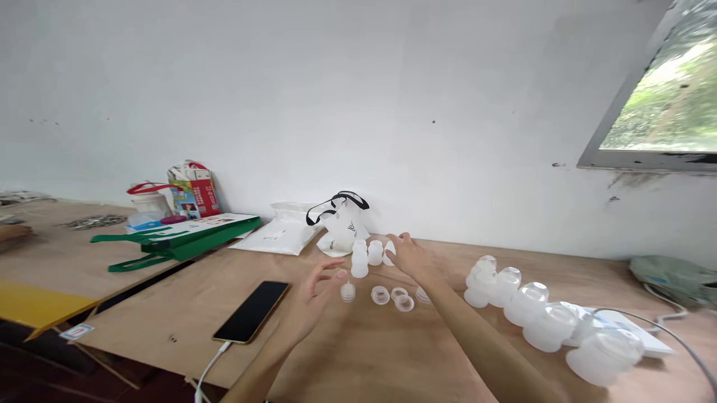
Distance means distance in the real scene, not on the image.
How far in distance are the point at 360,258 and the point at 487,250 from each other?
521mm

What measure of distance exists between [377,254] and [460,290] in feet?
0.864

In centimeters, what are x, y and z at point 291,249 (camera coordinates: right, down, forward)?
(-25.2, 21.4, 62.6)

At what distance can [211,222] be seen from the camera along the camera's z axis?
72.0cm

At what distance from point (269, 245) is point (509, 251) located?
2.981ft

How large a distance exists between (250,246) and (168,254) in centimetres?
24.1

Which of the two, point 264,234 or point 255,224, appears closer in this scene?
point 264,234

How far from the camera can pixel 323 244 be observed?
63.7cm

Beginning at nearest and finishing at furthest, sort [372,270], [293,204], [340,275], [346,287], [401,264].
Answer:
[340,275]
[401,264]
[346,287]
[372,270]
[293,204]

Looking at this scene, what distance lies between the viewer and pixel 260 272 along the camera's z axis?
56.1 cm

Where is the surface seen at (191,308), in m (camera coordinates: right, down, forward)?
(-0.408, 0.330, 0.423)

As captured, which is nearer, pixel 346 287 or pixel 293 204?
pixel 346 287

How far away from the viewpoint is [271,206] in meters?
0.854

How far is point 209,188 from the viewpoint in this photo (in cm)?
84.5

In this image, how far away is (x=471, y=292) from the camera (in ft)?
1.449

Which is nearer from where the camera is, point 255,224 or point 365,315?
point 365,315

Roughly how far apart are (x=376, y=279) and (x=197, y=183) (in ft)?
2.985

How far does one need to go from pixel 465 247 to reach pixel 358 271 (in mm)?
475

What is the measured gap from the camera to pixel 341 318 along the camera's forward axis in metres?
0.407

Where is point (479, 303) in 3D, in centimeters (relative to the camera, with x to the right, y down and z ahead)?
(28.3, 32.2, 43.5)

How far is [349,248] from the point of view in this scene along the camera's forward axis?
1.920 feet

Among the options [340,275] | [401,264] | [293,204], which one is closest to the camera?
[340,275]

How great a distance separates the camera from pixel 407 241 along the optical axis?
16.99 inches
